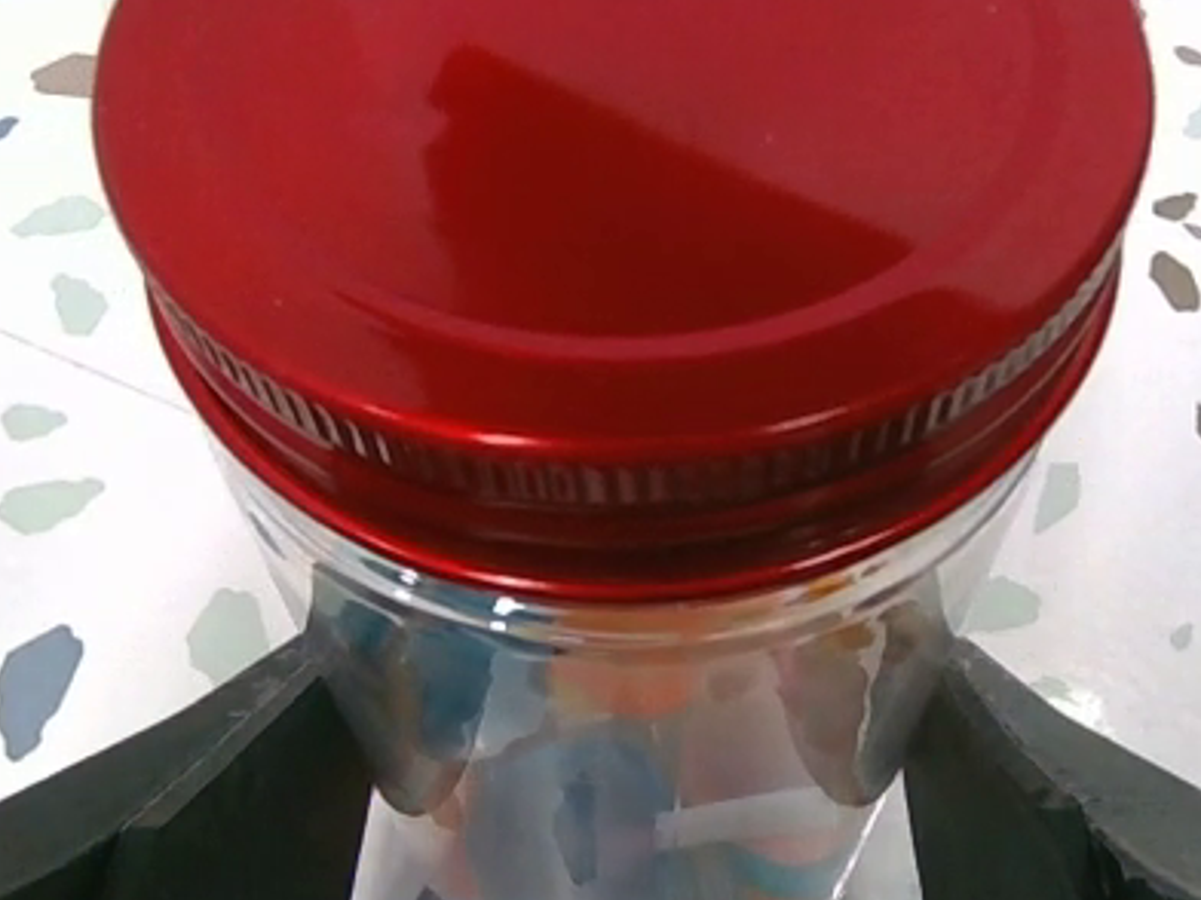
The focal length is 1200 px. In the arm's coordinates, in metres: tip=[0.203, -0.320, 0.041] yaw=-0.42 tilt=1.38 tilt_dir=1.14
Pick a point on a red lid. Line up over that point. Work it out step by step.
Red lid: pixel (620, 145)
Spot straight below the gripper: (640, 644)
Gap right in the picture ≈ 0.001 m
Gap up in the picture ≈ -0.006 m (as if seen from straight overhead; perspective puts the point's pixel above the landing spot)
Picture right, in the arm's axes = (cos(yaw), sin(yaw)) = (cos(-0.42), sin(-0.42)) = (0.913, -0.408)
Picture up, in the arm's axes = (-sin(yaw), cos(yaw)) = (0.408, 0.913)
Move = gap right × picture right + gap up × picture up = 0.001 × (0.913, -0.408) + (-0.006) × (0.408, 0.913) = (-0.002, -0.006) m
Target = tip + move = (0.203, -0.320) + (-0.002, -0.006) = (0.201, -0.326) m
Length of the move = √((-0.002)² + (-0.006)²) = 0.006 m
Lined up already (within 0.02 m)? 0.006 < 0.02, so yes
